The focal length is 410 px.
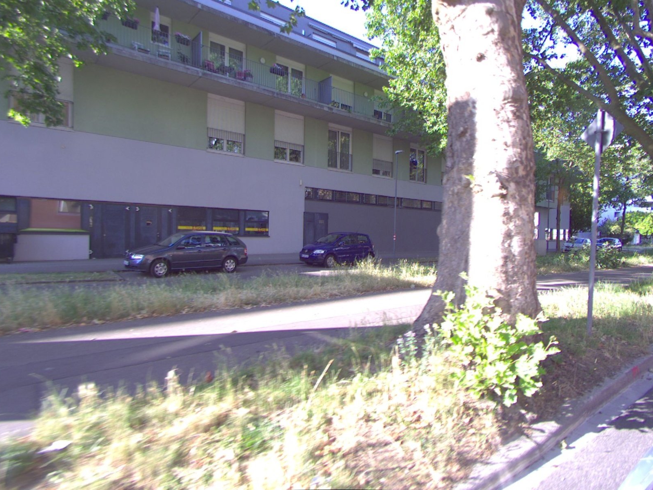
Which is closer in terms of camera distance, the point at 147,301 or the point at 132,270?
the point at 147,301

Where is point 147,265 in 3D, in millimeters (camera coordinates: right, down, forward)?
(-5662, 614, 13103)

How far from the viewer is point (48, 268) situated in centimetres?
1345

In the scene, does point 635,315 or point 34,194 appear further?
point 34,194

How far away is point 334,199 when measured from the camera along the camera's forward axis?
989 inches

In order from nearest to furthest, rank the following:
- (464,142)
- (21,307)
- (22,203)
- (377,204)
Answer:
(464,142), (21,307), (22,203), (377,204)

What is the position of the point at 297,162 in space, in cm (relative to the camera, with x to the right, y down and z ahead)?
(-167, -461, 2352)

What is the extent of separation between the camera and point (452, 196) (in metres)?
4.06

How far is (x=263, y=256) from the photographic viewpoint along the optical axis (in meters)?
20.3

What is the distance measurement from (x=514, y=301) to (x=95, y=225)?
16.7 meters

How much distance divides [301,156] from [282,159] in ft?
4.74

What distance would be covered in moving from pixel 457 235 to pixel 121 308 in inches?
198

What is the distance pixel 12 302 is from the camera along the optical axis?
19.8 ft

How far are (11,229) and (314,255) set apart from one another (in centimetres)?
1097

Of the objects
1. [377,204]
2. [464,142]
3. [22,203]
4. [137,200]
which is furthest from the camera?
[377,204]

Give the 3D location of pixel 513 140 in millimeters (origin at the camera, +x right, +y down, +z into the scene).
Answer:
(1764, -942, 3733)

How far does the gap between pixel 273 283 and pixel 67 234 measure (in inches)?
481

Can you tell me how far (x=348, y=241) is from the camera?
18.7 metres

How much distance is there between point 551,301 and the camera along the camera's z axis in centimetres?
740

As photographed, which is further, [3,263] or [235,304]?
[3,263]

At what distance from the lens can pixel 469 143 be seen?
3866 mm

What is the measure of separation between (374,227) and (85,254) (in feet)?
55.1

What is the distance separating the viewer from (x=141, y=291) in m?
7.48
